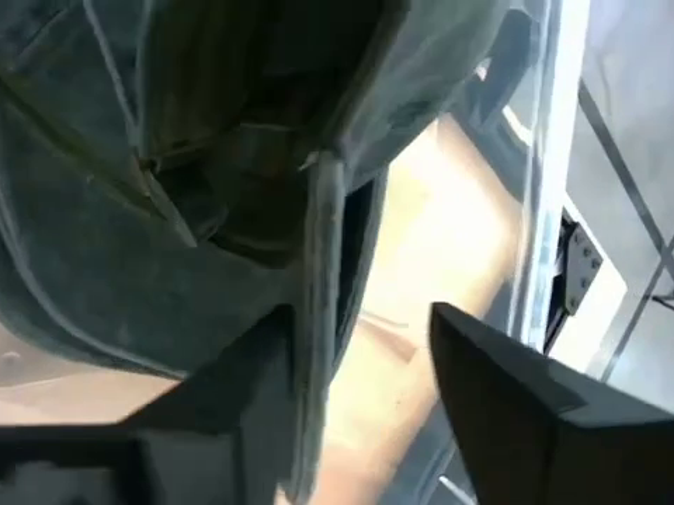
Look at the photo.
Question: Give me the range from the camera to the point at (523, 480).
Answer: 0.071 meters

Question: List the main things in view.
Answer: A dark fabric item, a tan surface beneath it, a clear shiny edge, a black metal bracket, a pale grey floor and two black gripper fingers.

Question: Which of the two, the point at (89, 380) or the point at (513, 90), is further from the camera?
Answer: The point at (513, 90)

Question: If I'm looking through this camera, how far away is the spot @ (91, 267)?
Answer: 0.206 meters

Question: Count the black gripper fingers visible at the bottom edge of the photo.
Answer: Two

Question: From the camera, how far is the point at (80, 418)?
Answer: 0.231 meters

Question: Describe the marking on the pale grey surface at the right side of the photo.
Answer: Dark crossing lines

